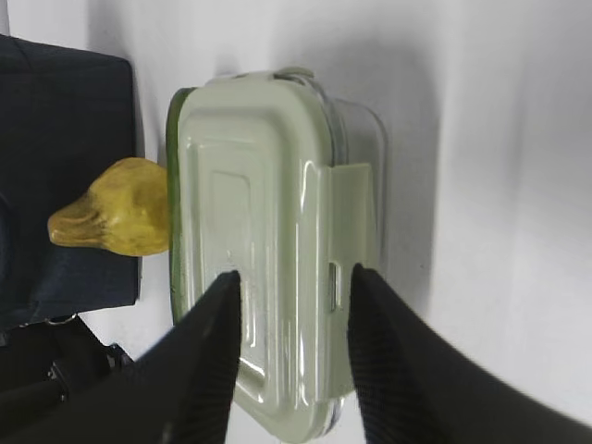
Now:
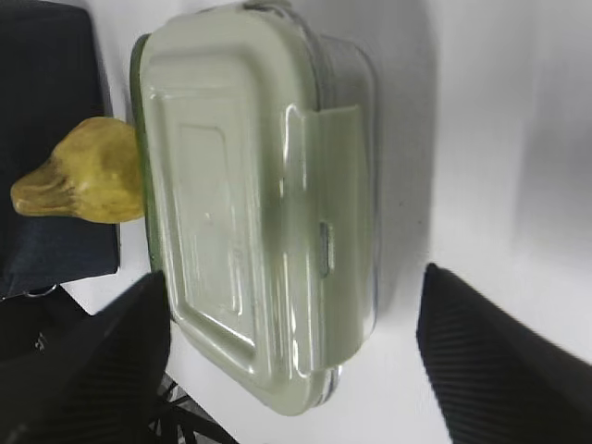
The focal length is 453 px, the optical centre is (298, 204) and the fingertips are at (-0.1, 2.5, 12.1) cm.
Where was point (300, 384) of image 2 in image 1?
[304, 412]
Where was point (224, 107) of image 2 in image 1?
[251, 159]
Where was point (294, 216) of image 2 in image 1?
[307, 256]
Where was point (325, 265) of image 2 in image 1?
[332, 302]
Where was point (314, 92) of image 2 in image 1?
[330, 150]
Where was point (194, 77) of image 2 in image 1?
[227, 132]
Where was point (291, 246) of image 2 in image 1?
[303, 283]
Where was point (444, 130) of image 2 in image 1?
[445, 184]
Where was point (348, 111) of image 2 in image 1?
[359, 167]
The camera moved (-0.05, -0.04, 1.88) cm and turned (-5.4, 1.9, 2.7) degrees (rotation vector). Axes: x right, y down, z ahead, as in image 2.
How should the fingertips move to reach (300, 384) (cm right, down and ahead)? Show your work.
Same point in image 1: (304, 412)
Lens distortion: small
Corrected for the turn = (304, 412) rotated by (5.4, -1.9, -2.7) degrees = (297, 362)
Parallax in y = 362 - 384 = -22 px
Pixels from centre = 362 - 204 = 158 px
Depth = (focal length * move down - pixels from centre * move ahead) / parallax = (453 * (-0.04) - 158 * 1.88) / (-22) = (-18.12 - 297.04) / (-22) = -315.16 / (-22) = 14.3 cm
Right of the camera = (x - centre x) * depth / focal length = (300 - 298) * 14.3 / 453 = 0.1 cm
Down from the camera = (y - centre y) * depth / focal length = (384 - 204) * 14.3 / 453 = 5.7 cm
From the fingertips = (right, down, depth) - fingertips = (0.1, 5.7, 14.3) - (-0.1, 2.5, 12.1) = (0.2, 3.2, 2.2) cm
Between the fingers? no
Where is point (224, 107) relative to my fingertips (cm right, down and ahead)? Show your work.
Same point in image 1: (251, 159)
Lens distortion: small, but the shift is too small to rely on once the turn is undone
Estimated depth ≈ 14.4 cm
Right of the camera = (x - centre x) * depth / focal length = (224 - 298) * 14.4 / 453 = -2.4 cm
Down from the camera = (y - centre y) * depth / focal length = (107 - 204) * 14.4 / 453 = -3.1 cm
From the fingertips = (right, down, depth) - fingertips = (-2.4, -3.1, 14.4) - (-0.1, 2.5, 12.1) = (-2.3, -5.6, 2.3) cm
Between the fingers? no
